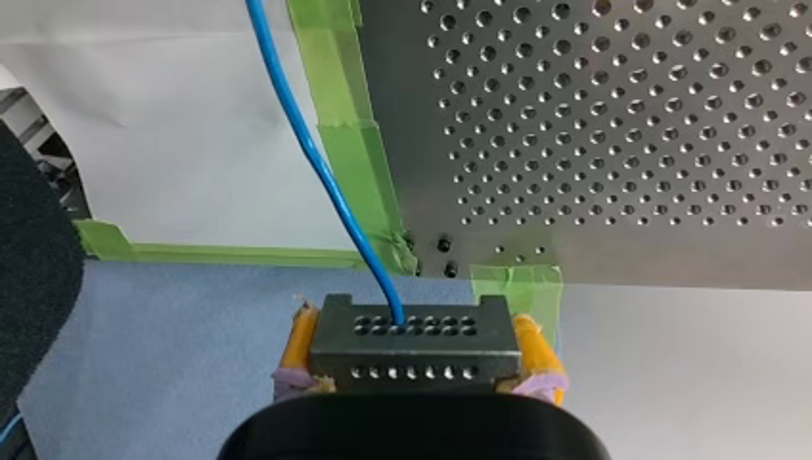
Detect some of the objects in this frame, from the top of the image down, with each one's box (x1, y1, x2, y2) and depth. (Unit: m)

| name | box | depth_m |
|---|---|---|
| perforated metal plate | [360, 0, 812, 289] | 0.352 |
| white paper sheet | [0, 0, 352, 249] | 0.435 |
| green tape | [289, 0, 417, 274] | 0.343 |
| green tape | [75, 220, 366, 268] | 0.563 |
| green tape | [471, 264, 563, 345] | 0.464 |

